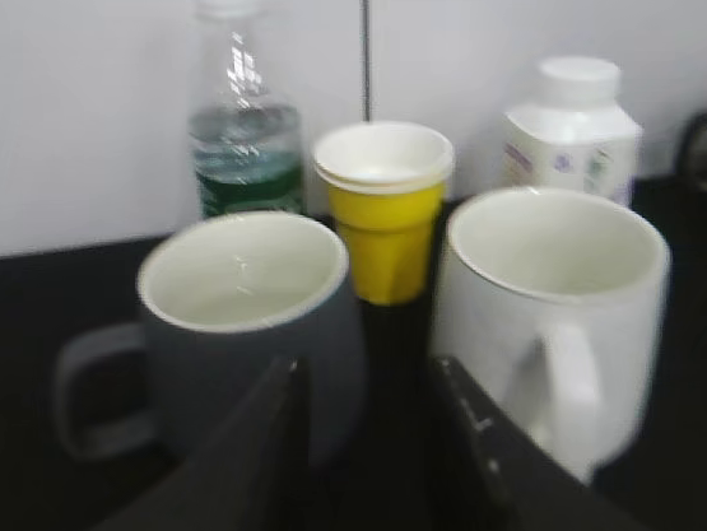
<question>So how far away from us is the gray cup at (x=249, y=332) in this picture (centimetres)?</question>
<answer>20.9 cm</answer>
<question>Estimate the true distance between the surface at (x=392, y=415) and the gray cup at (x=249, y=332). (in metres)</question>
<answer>0.095 m</answer>
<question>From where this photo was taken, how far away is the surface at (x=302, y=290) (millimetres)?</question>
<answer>265 mm</answer>
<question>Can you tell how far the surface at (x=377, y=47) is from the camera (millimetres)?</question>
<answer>376 mm</answer>
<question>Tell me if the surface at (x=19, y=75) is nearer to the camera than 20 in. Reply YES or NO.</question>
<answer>YES</answer>
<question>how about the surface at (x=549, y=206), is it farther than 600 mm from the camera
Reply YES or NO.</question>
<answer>NO</answer>
